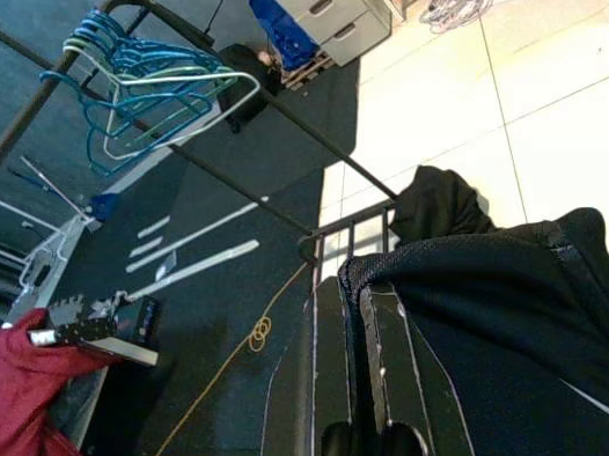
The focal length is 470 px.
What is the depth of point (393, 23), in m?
1.85
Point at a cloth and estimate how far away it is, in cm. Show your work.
Pixel: (439, 206)
Opposite edges: (395, 209), (476, 195)
Size in pixels = √((476 - 395)² + (209 - 195)²) = 82 px
Physical size ≈ 18.4 cm
Distance = focal length · physical size / size in pixels = 470 · 18.4 / 82 = 105.5 cm
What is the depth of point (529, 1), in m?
1.37
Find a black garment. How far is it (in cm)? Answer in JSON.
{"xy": [538, 292], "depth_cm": 12.3}
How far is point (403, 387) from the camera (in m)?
0.07
